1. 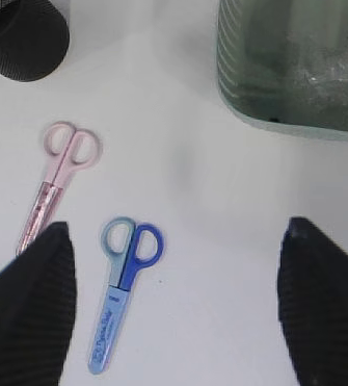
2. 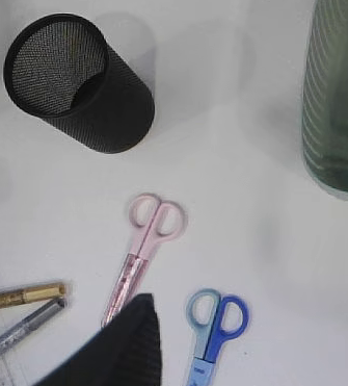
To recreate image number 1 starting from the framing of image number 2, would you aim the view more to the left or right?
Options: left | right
right
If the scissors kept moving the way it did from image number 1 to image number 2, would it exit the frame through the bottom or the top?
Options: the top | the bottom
the bottom
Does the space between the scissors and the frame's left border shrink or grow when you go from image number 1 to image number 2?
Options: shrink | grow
grow
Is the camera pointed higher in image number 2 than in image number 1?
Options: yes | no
yes
